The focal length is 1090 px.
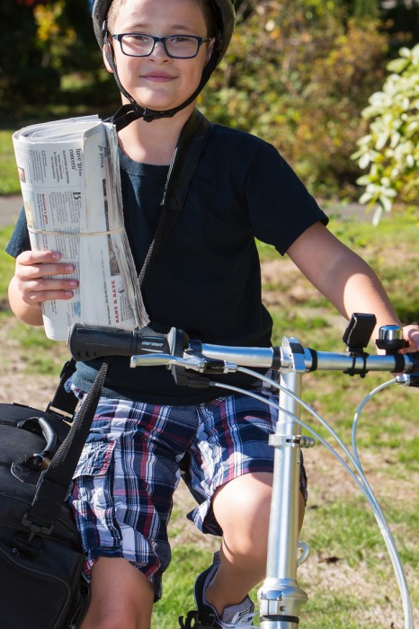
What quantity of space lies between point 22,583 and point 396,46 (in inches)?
656

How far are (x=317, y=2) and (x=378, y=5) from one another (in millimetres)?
3265

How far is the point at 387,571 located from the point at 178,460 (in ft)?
5.70

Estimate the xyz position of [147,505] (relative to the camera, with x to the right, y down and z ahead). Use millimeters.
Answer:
(-134, 416, 2356)

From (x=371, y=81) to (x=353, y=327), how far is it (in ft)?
35.3

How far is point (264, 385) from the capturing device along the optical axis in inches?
98.6

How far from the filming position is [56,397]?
8.59ft

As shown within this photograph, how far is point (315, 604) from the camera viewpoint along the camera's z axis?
367cm

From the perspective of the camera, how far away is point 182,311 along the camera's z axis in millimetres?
2527

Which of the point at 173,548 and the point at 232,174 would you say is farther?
the point at 173,548

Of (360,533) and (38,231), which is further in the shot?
(360,533)

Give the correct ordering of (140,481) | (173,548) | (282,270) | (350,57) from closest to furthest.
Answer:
(140,481) < (173,548) < (282,270) < (350,57)

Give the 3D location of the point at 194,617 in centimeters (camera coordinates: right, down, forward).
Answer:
(-3, 68, 244)

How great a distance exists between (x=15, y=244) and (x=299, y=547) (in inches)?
41.0

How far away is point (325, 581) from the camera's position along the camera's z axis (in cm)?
385

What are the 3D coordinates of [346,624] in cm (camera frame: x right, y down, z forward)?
(44, 101, 352)

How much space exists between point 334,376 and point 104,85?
52.3 feet

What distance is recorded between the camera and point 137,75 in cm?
248

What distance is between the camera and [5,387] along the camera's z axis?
5.90 m

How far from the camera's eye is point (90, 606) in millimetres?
2207

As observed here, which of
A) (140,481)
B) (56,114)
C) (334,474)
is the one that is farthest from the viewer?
(56,114)

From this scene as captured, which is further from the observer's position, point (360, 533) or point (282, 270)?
point (282, 270)

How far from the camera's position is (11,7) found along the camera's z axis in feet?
64.3
